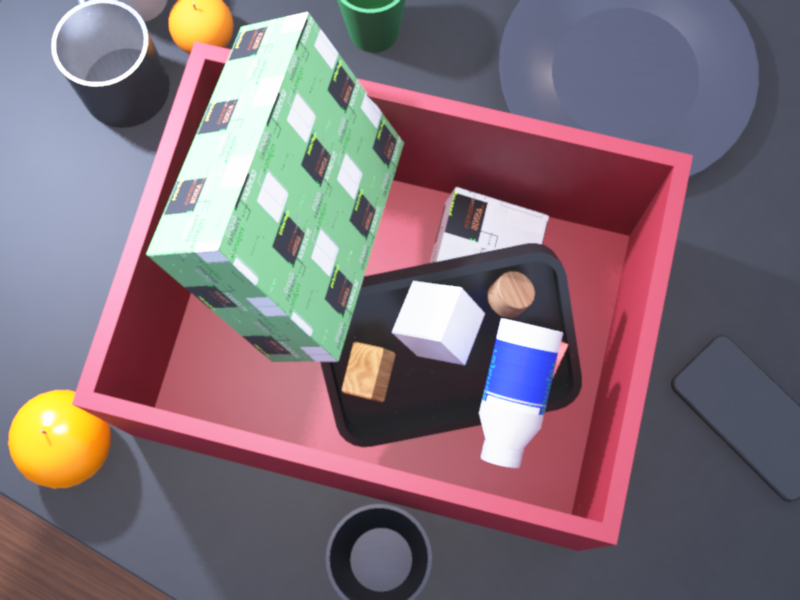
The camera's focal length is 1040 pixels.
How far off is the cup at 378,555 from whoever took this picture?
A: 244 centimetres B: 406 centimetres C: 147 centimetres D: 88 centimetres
D
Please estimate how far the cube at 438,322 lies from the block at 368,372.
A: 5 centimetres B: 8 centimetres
B
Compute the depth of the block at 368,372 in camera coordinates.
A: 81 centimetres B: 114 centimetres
A
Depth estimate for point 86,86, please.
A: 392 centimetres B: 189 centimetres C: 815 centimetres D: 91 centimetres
D
